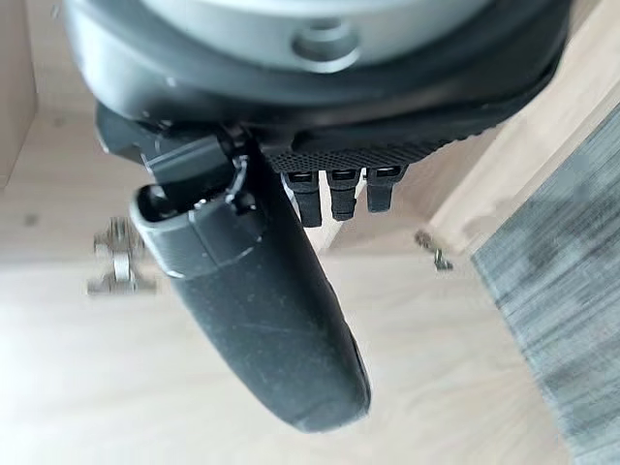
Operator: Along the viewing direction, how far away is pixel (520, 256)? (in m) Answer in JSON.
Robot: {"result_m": 0.607}
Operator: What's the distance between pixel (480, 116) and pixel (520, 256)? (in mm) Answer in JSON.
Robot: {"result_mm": 684}
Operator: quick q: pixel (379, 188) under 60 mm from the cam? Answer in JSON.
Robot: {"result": false}
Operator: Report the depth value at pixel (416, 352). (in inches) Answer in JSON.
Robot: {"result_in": 16.7}
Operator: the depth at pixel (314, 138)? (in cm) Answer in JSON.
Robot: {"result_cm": 6.6}
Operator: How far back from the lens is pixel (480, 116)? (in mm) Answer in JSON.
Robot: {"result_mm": 60}
